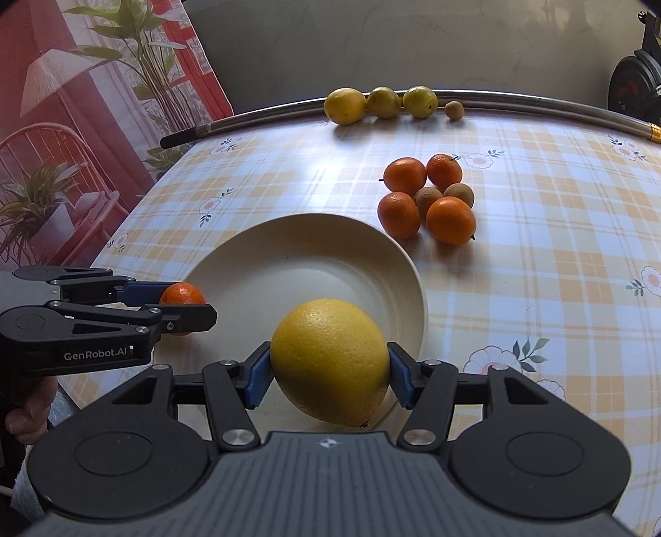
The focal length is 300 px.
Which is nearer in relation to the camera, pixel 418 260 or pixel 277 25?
pixel 418 260

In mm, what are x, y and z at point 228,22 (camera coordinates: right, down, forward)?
(-504, -1268, 1114)

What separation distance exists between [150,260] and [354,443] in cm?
35.2

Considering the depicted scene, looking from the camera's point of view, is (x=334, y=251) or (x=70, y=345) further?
(x=334, y=251)

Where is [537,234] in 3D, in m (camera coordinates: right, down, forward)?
(0.172, -0.031, 0.210)

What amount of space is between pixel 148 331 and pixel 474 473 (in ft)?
0.490

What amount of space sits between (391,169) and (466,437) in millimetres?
246

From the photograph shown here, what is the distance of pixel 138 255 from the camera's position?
13.52 inches

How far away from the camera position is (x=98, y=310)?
0.434 ft

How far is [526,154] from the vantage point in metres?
0.275

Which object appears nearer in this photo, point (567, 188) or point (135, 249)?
point (567, 188)

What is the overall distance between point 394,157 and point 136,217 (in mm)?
391

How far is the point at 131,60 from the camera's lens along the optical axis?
1.903ft

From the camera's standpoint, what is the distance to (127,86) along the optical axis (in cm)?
60.4

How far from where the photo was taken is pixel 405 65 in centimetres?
112.5

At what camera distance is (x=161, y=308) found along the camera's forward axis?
0.166 m

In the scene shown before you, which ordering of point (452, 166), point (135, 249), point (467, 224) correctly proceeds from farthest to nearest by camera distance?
1. point (135, 249)
2. point (452, 166)
3. point (467, 224)

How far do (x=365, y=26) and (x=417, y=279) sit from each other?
1372 millimetres

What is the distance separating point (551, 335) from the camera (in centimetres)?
15.9

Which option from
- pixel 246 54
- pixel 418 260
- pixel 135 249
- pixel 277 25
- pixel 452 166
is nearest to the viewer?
pixel 418 260

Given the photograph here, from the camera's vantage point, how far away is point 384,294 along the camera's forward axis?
20.7 centimetres

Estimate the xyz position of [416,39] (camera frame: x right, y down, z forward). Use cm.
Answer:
(38.1, -100.1, 100.7)

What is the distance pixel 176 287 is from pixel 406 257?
6.22 inches
